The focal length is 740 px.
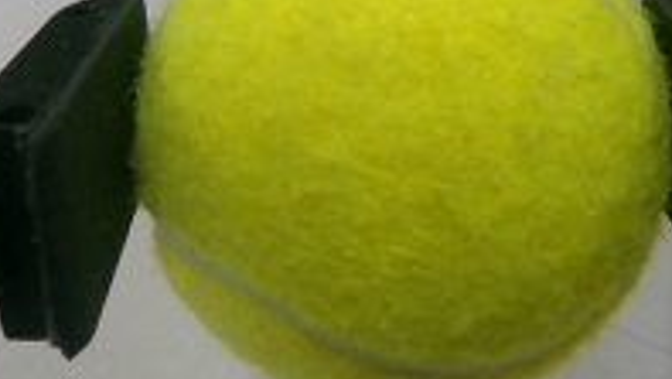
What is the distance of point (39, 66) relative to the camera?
8.3 cm

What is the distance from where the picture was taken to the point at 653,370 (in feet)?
0.651

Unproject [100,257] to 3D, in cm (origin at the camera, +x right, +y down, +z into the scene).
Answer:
(-2.8, 0.8, 8.9)

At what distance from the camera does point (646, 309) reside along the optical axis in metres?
0.208

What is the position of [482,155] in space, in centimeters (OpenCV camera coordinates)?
(1.3, -0.3, 6.4)

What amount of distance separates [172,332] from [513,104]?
14.0cm

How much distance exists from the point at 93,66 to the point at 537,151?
0.050m

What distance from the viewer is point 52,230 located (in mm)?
77

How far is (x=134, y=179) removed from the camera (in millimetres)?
96

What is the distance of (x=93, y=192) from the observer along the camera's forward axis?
8.5 centimetres

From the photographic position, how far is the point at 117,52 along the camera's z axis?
9.1 centimetres

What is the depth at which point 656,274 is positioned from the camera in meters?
0.215

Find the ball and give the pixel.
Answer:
(404, 138)
